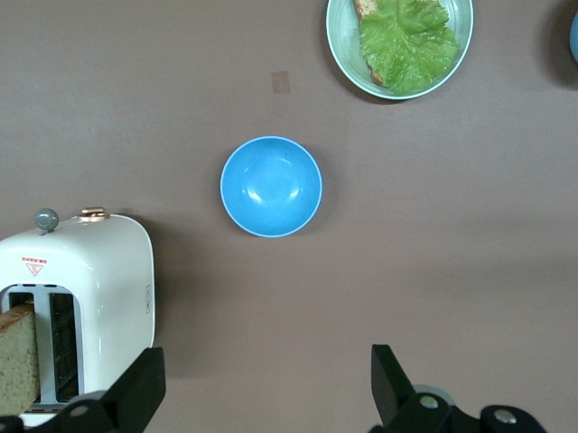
<question>What's the z-distance of the spot at (563, 41) from the camera, in centimetres? Answer in JSON.</question>
<answer>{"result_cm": 49.5}</answer>
<question>Estimate the real-world distance between the spot at (333, 221) and the spot at (563, 41). I need it in centimetres. Answer in JSON.</question>
<answer>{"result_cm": 41.4}</answer>
<question>Find the depth of the spot at (455, 210). I need it in centimetres. Answer in JSON.</question>
<answer>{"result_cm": 53.1}</answer>
<question>Give me the depth of the spot at (333, 221). I need it in centimetres. Answer in JSON.</question>
<answer>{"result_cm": 52.9}</answer>
<question>camera to the spot at (562, 289) distance pls
I need it in centimetres. Answer in JSON.</question>
<answer>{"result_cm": 55.4}</answer>
<question>How far is the spot at (427, 304) from me, looking through this camera, in centimetres? Answer in JSON.</question>
<answer>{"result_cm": 55.4}</answer>
